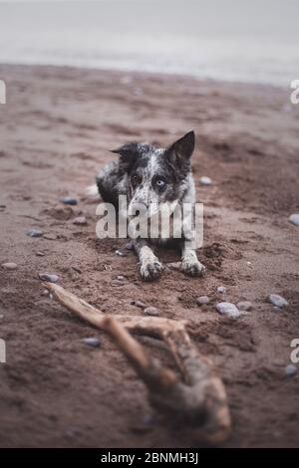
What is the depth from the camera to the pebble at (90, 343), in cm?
292.2
